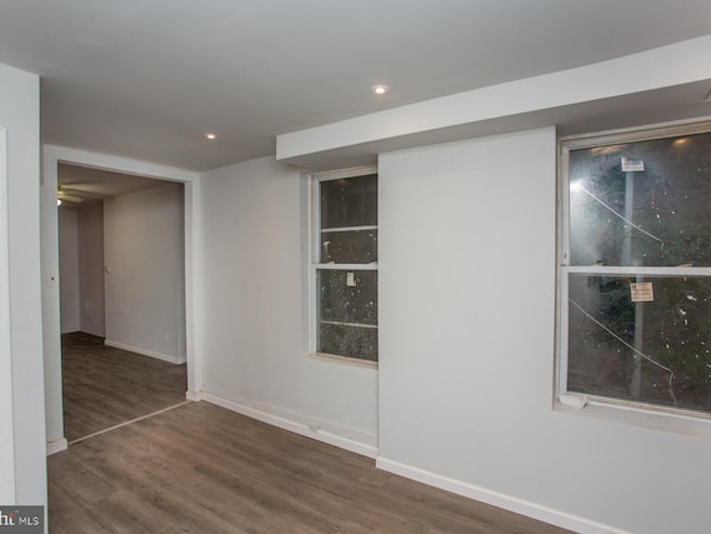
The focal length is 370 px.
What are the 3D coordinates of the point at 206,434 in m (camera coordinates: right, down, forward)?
(-1.32, 1.49, 3.30)

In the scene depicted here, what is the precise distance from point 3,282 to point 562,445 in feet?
10.2

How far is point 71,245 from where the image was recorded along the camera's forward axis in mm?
7577

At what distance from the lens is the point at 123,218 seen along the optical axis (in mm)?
6333

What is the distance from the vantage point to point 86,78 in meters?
1.97

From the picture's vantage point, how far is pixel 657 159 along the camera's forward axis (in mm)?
2145

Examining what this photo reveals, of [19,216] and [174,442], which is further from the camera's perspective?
[174,442]

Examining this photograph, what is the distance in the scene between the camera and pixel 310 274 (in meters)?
3.41

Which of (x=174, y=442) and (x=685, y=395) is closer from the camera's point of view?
(x=685, y=395)

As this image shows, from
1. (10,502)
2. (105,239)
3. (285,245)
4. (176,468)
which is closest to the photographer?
(10,502)

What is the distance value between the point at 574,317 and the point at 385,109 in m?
1.80

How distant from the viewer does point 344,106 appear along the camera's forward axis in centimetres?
236

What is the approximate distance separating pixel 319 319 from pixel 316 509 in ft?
5.06

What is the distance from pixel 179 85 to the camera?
2.04m

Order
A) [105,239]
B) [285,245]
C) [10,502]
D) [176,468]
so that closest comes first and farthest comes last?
1. [10,502]
2. [176,468]
3. [285,245]
4. [105,239]

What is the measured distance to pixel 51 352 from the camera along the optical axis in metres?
3.06

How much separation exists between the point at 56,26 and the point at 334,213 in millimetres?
2194

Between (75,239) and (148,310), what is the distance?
3.18 meters

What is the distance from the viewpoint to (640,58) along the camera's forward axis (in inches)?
67.0

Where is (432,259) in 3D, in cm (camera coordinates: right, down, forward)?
(53, -5, 255)

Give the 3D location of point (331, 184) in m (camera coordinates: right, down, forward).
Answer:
(-0.22, -0.76, 3.41)

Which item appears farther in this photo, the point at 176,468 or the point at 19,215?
the point at 176,468

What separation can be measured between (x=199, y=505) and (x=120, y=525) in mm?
425
